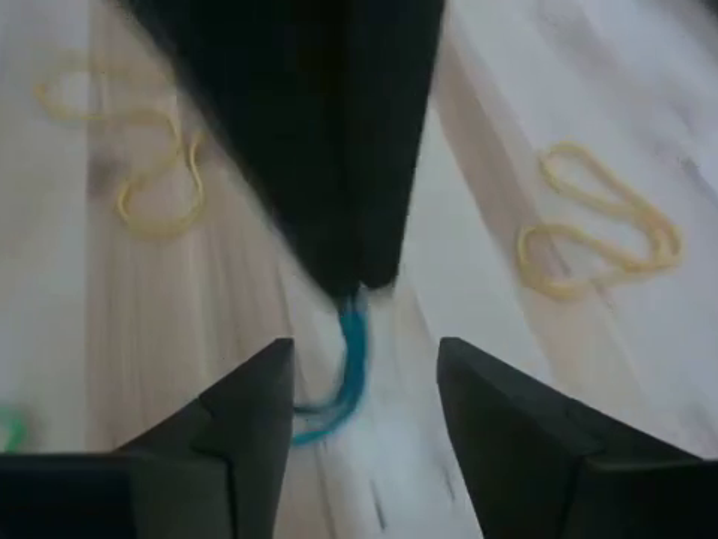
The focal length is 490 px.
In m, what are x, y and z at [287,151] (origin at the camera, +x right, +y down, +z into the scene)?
(-0.008, -0.013, 0.053)

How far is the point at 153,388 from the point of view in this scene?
0.563 ft

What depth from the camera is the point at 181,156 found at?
22.5cm

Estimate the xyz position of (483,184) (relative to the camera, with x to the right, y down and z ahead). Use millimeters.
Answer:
(61, -41, 244)

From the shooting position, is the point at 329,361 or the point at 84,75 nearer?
the point at 329,361

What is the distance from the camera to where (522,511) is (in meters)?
0.073

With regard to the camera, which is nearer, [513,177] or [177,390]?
[177,390]

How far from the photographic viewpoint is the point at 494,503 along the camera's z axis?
8.2 centimetres

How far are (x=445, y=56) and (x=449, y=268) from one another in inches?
5.66

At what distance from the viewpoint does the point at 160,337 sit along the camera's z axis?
7.13 inches

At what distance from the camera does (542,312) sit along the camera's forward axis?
0.213 m

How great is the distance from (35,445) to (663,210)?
0.964 feet

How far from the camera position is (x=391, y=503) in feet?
0.547

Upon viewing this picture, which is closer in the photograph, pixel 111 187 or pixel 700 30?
pixel 111 187

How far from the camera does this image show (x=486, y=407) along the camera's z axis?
0.084 metres

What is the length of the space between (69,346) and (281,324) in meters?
0.080

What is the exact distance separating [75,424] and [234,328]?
0.211 feet
